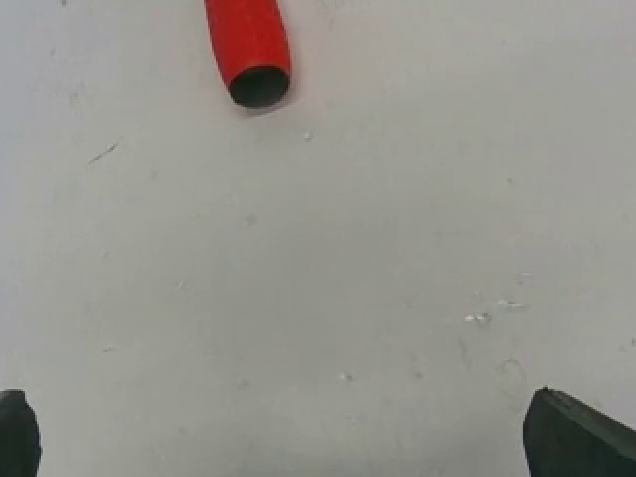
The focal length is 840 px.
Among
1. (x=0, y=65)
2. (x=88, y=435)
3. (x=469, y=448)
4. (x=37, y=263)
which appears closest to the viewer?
(x=469, y=448)

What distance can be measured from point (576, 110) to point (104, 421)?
16.4 centimetres

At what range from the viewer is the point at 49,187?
274 mm

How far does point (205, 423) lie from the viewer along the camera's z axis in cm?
23.6

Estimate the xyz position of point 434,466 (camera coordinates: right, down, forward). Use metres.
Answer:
(0.031, 0.061, 0.220)

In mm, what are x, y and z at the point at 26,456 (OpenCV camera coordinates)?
(-50, 37, 139)

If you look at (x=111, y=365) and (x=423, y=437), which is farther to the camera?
(x=111, y=365)

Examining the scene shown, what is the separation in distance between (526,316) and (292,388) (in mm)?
67

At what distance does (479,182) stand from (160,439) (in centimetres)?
11.8

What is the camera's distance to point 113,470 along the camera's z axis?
0.236m

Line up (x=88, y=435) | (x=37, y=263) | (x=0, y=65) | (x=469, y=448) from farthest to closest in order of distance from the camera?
(x=0, y=65) → (x=37, y=263) → (x=88, y=435) → (x=469, y=448)

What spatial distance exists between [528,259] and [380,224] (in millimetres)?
43

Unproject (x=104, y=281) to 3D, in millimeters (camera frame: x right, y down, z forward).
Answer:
(-66, 13, 258)

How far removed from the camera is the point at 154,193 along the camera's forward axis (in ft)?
0.869

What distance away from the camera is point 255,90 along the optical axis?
27.0cm

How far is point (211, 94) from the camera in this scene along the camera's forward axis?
27.3 centimetres

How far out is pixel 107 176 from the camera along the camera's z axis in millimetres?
271

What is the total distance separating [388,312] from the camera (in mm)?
237

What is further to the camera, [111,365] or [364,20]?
[364,20]

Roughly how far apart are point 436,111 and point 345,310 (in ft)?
0.217

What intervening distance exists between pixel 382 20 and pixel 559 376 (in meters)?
0.123

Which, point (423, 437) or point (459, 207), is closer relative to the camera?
point (423, 437)

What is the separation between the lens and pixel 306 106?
0.265m
